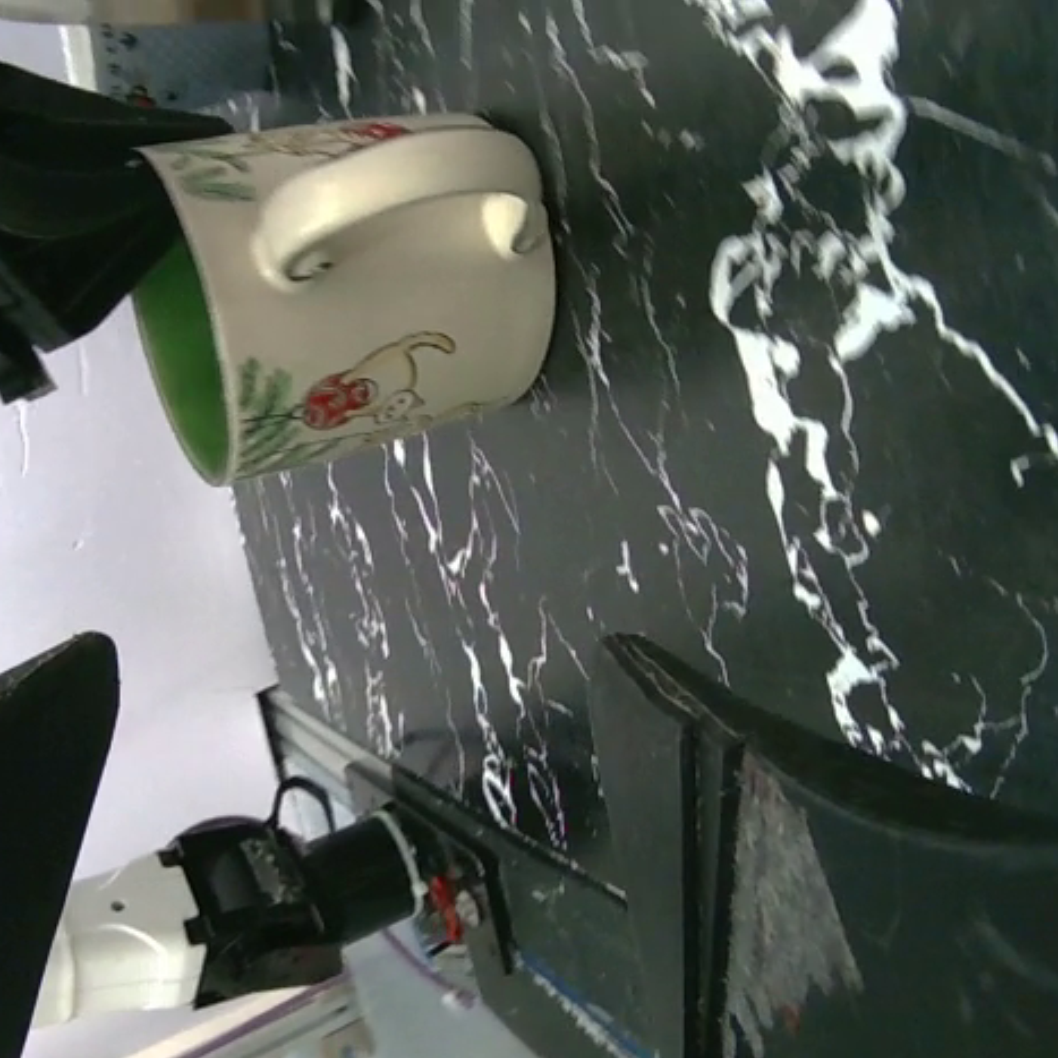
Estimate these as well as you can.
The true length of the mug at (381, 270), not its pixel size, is 15 centimetres.
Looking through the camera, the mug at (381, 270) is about 25 centimetres away.
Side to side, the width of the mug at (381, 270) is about 9 centimetres.
